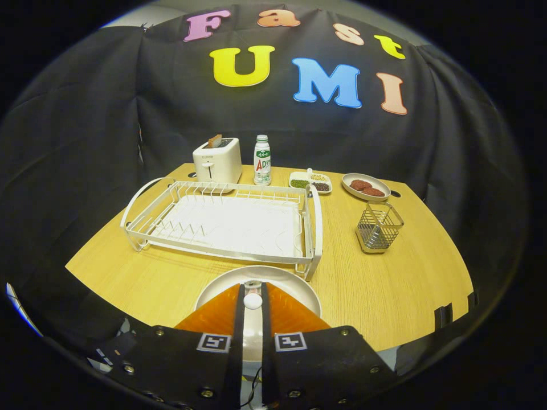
closer to camera: the surface at [394, 171] or the surface at [408, 204]?
Answer: surface at [408, 204]
In three-dimensional space, how far apart are the small bottle at [262, 160] and the surface at [207, 272]? Report lengths in mm. (Use "NOT_FOUND" if it's out of view.)
Answer: 428
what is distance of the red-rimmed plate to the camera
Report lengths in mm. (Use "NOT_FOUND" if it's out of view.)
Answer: NOT_FOUND
Point to the white toaster, then give the depth in mm. (Use "NOT_FOUND" if it's out of view.)
Answer: [217, 160], 513 mm
Which is the far one, the surface at [180, 192] or the white dish rack at [223, 219]? (Use "NOT_FOUND" if it's out of view.)
Answer: surface at [180, 192]
Locate a white plate and estimate the distance from the camera (mm). (Use "NOT_FOUND" if it's out of view.)
Answer: [219, 283], 258 mm
Tell me how far into the scene the surface at [194, 254] sits, measured from the camera. Report lengths in mm.
Answer: 335
